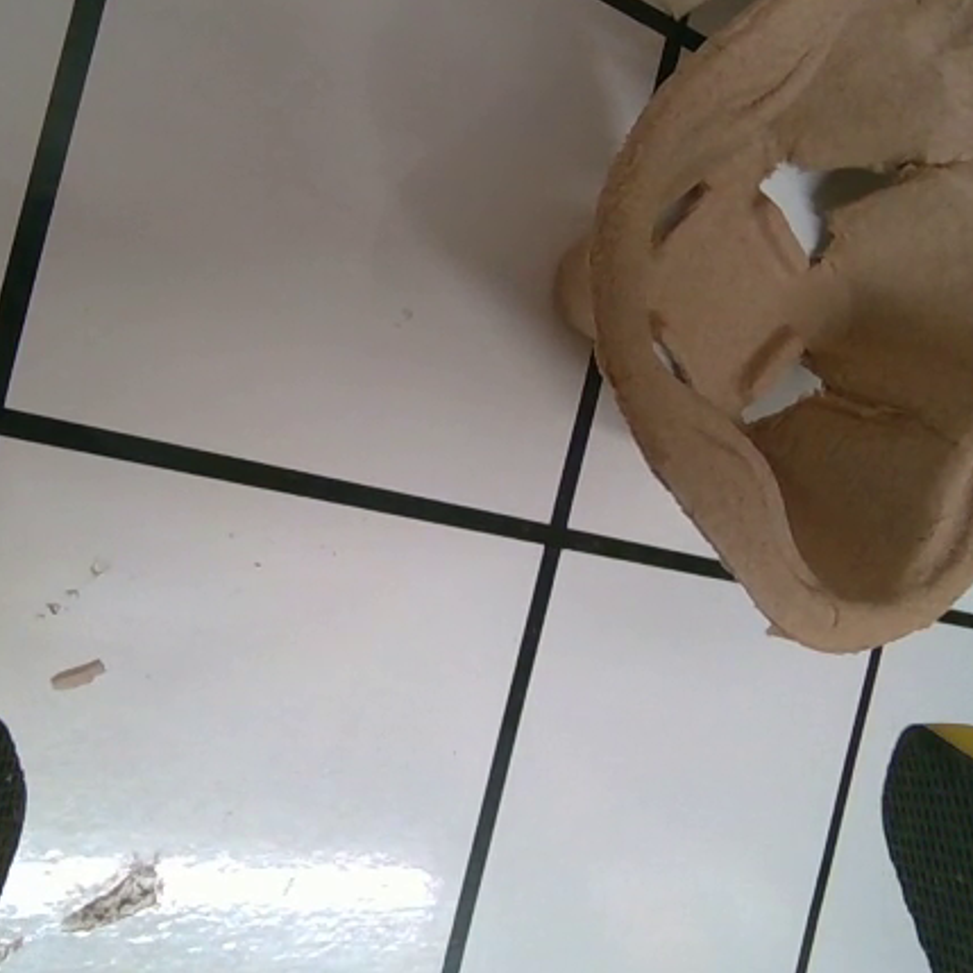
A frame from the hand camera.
[request] how far the brown pulp cup carrier located at (874, 341) from gripper fingers
[reply] 14.3 centimeters
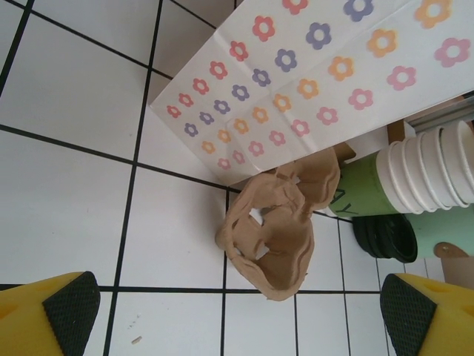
[request] how far the brown pulp cup carrier located at (278, 222) from gripper fingers
[reply] 23.0 centimeters
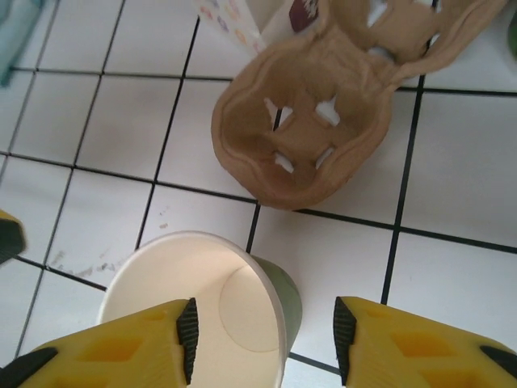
[request] how far the brown moulded-pulp cup carrier located at (323, 121) from gripper fingers
[reply] 17.8 centimeters
